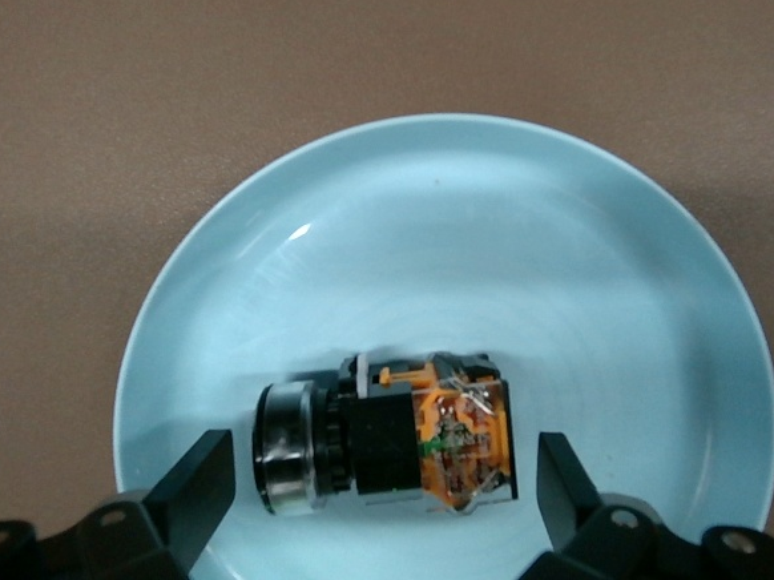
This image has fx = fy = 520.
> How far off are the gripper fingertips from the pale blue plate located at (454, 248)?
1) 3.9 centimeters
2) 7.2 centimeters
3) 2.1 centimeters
2
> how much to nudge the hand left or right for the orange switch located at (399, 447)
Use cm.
Right by 0.6 centimeters.
